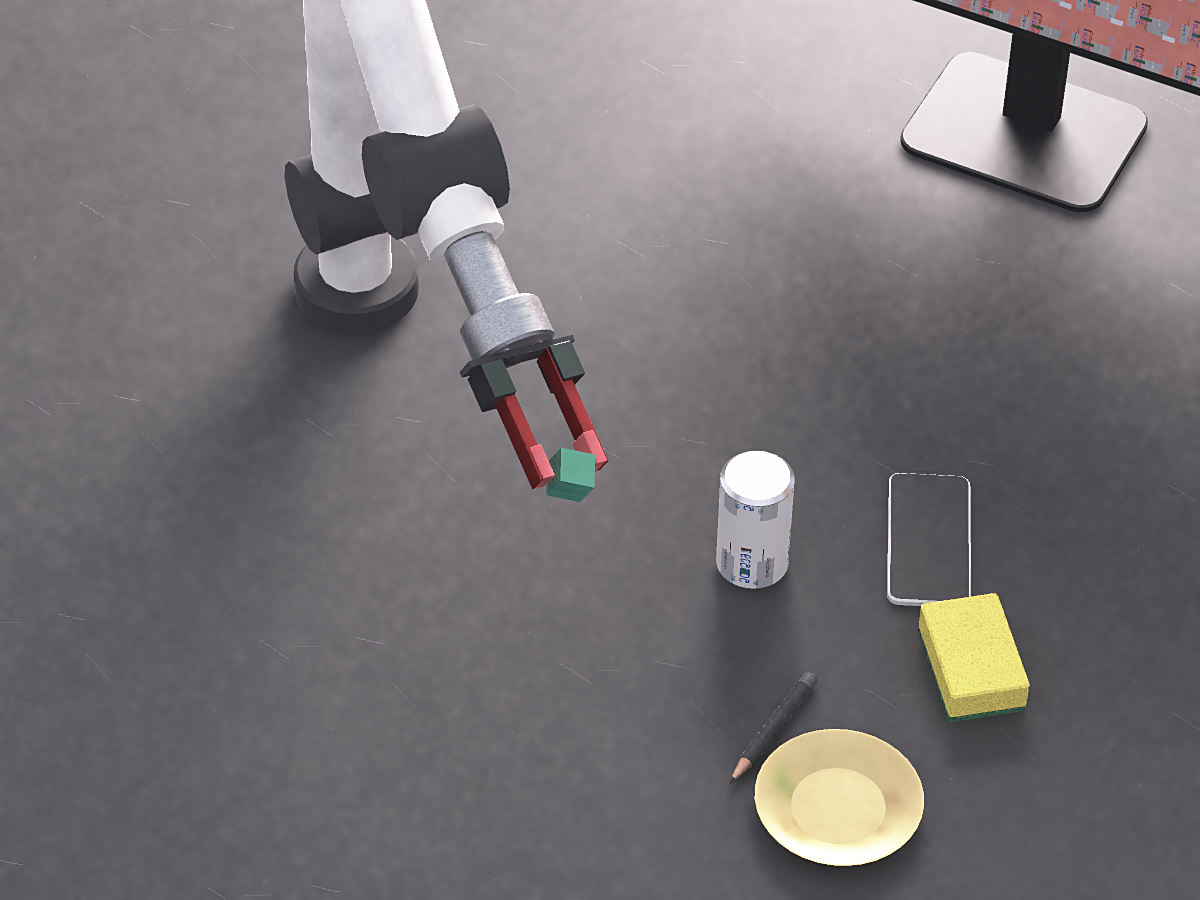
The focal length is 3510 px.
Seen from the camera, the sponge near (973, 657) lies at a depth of 309 centimetres.
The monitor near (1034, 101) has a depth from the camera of 357 centimetres.
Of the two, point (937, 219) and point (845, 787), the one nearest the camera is point (845, 787).
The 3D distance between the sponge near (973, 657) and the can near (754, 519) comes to 23 centimetres.
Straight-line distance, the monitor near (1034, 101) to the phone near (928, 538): 58 centimetres.
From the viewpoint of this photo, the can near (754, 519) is 312 centimetres away.
